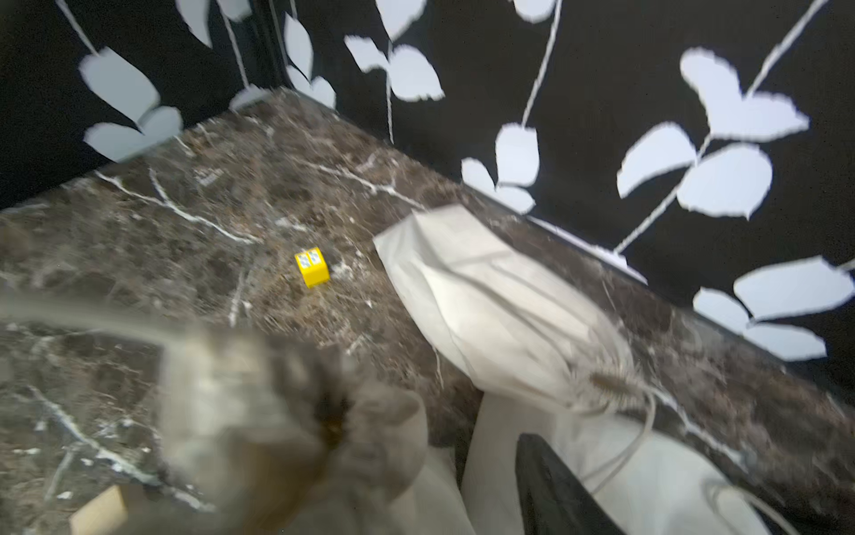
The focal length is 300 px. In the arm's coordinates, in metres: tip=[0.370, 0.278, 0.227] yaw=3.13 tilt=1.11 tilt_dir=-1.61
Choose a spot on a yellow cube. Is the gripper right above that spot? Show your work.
Yellow cube: pixel (310, 259)
Where the gripper would land: (407, 492)
Offset right in the image ≈ -0.130 m
Offset up in the image ≈ 0.216 m
Image right, in the arm's axes = (cos(yaw), sin(yaw)) = (cos(3.13), sin(3.13)) = (-1.000, 0.012)
Image up, in the arm's axes = (-sin(yaw), cos(yaw)) = (-0.012, -1.000)
Move = offset right × image right + offset up × image up = -0.130 × (-1.000, 0.012) + 0.216 × (-0.012, -1.000) = (0.127, -0.218) m
Goal = tip + move = (0.370, 0.278) + (0.127, -0.218) = (0.497, 0.060) m
Length of the move = √(0.127² + (-0.218)²) = 0.252 m
Lined up (within 0.02 m)? 0.252 ≥ 0.02, so no
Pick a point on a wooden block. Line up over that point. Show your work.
Wooden block: pixel (105, 513)
Where the gripper would land: (407, 492)
Offset right in the image ≈ -0.225 m
Offset up in the image ≈ -0.018 m
Image right, in the arm's axes = (cos(yaw), sin(yaw)) = (cos(3.13), sin(3.13)) = (-1.000, 0.012)
Image up, in the arm's axes = (-sin(yaw), cos(yaw)) = (-0.012, -1.000)
Move = offset right × image right + offset up × image up = -0.225 × (-1.000, 0.012) + (-0.018) × (-0.012, -1.000) = (0.225, 0.015) m
Goal = tip + move = (0.370, 0.278) + (0.225, 0.015) = (0.595, 0.293) m
Length of the move = √(0.225² + 0.015²) = 0.225 m
Lined up before moving (within 0.02 m)? 0.225 ≥ 0.02, so no
